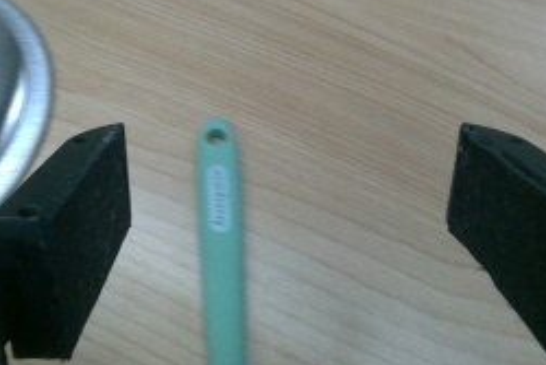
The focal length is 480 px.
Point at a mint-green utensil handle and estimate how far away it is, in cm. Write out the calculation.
Location: (221, 243)
Edge pixels: (201, 252), (243, 250)
Size in the image = sqrt((243 - 201)^2 + (252 - 250)^2) = 42 px
Real size: about 1.4 cm
Depth = focal length * real size / size in the image = 480 * 1.4 / 42 = 16.0 cm
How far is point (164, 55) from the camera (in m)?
0.20
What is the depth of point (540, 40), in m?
0.21
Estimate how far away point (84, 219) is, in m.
0.08
